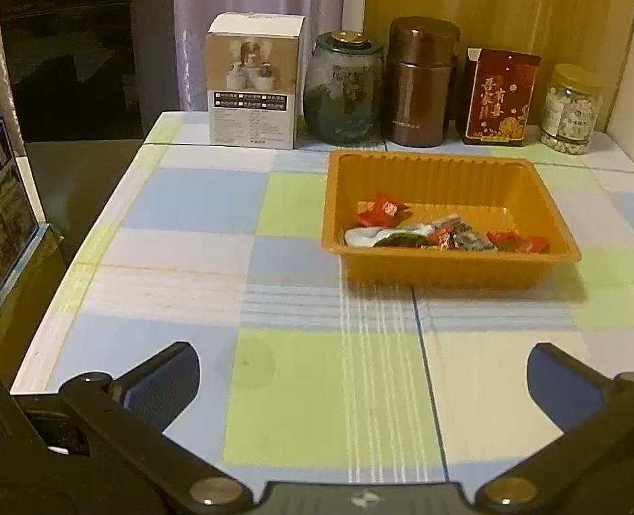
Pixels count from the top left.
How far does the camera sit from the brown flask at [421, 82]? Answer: 0.717 m
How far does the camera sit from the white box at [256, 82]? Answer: 0.690 m
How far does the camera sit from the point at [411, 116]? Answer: 0.753 m
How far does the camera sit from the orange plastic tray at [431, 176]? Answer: 0.639 m
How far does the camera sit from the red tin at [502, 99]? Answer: 0.735 m
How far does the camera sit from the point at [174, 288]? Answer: 0.523 m
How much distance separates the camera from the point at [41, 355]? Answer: 0.437 m
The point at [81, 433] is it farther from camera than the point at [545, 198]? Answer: no
